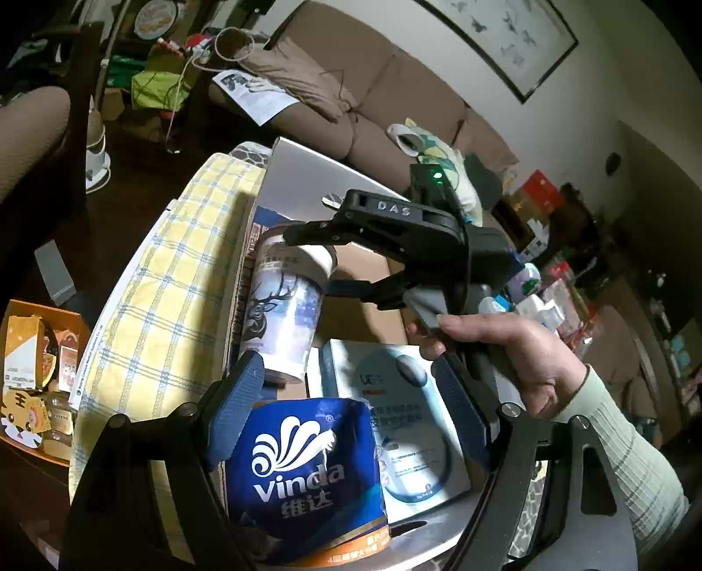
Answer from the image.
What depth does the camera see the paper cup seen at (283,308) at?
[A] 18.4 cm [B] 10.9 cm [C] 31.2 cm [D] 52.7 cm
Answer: [A]
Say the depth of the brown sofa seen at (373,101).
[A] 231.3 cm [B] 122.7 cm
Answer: [B]
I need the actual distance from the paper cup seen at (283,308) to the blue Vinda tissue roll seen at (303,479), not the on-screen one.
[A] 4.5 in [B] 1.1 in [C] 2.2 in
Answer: [A]
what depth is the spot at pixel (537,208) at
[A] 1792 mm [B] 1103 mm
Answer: [A]
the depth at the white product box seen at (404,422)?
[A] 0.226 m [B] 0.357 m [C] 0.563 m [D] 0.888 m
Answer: [A]
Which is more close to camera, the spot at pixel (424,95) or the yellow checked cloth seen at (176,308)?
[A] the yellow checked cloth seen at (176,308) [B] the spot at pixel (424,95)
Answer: [A]
